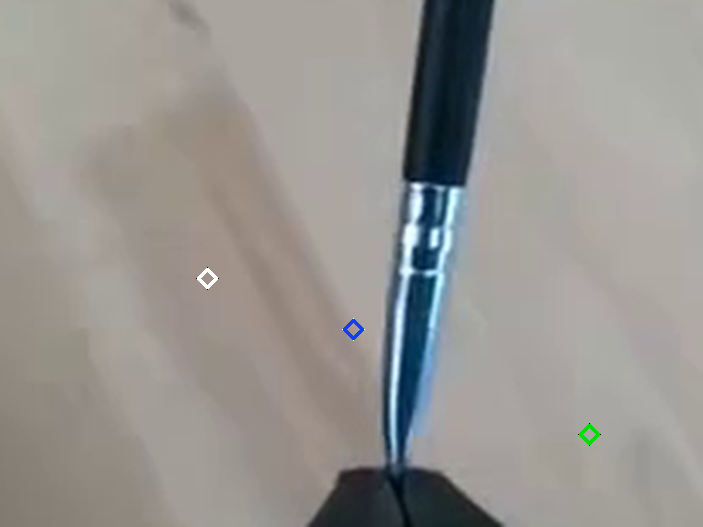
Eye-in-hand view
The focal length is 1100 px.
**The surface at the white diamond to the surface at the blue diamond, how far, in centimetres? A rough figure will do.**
Around 3cm

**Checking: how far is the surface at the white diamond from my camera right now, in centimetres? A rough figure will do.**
Around 21cm

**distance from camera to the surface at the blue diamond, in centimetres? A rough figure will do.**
Around 20cm

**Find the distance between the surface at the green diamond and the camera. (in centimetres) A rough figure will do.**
Around 20cm

